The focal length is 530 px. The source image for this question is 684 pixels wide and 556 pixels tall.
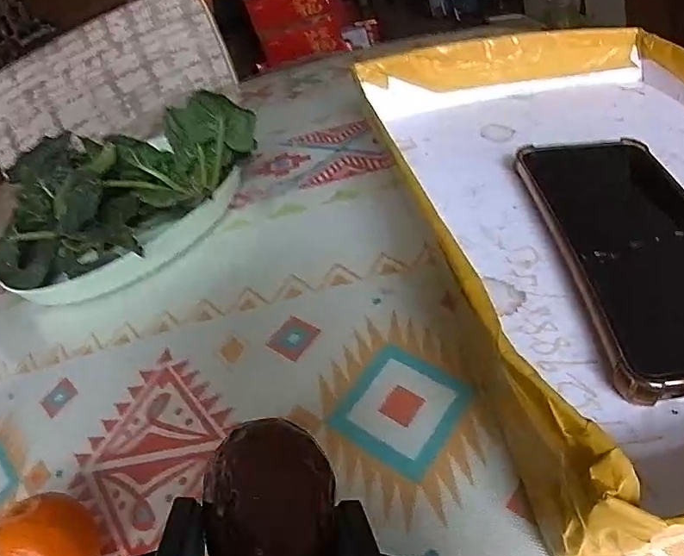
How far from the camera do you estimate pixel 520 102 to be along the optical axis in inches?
12.92

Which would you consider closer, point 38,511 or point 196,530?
point 196,530

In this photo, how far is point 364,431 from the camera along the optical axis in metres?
0.166

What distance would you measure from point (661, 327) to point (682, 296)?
0.021 metres

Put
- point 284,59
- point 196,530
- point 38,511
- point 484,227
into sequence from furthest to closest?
1. point 284,59
2. point 484,227
3. point 38,511
4. point 196,530

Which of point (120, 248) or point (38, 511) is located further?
point (120, 248)

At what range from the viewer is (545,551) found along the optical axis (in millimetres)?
121

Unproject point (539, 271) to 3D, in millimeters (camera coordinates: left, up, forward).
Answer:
(-79, 5, 202)

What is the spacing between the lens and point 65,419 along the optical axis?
20.0cm

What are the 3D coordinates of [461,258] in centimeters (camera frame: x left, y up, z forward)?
(-3.5, 0.6, 15.2)

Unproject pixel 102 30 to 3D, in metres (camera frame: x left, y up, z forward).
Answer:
(0.337, 0.392, 0.682)

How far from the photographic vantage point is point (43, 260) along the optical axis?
26.9cm

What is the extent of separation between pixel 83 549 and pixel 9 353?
0.556 feet

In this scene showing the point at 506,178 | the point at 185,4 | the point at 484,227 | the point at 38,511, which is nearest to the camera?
the point at 38,511

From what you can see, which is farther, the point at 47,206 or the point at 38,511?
the point at 47,206

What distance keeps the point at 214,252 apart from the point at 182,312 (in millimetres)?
45

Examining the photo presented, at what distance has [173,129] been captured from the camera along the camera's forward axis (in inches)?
10.49

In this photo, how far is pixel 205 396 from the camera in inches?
7.58

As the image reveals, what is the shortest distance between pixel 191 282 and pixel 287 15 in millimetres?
1918

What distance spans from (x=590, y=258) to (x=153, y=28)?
0.728m

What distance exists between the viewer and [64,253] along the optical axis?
26.2 cm

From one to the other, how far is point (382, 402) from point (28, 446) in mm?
153

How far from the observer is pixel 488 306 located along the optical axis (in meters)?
0.134
